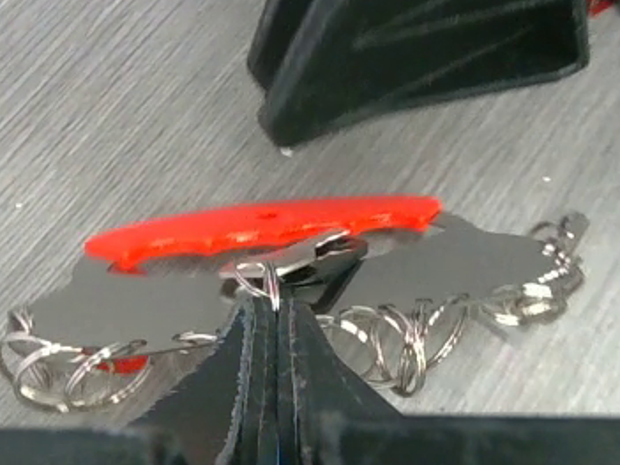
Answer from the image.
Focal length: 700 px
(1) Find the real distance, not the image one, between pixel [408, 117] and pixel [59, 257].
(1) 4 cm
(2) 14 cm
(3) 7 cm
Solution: (2) 14 cm
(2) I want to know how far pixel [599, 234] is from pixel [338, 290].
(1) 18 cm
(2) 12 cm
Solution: (2) 12 cm
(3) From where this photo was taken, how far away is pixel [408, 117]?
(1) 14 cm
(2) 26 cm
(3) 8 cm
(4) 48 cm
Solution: (2) 26 cm
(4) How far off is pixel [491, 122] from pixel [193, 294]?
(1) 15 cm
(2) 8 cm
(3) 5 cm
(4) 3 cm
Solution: (1) 15 cm
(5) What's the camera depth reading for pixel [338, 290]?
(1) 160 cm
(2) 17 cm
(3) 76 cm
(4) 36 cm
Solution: (2) 17 cm
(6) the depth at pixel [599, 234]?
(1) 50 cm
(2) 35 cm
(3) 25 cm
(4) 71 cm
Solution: (3) 25 cm
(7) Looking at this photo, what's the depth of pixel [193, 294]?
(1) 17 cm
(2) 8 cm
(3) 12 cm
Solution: (1) 17 cm
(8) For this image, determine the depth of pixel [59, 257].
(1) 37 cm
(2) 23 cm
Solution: (2) 23 cm
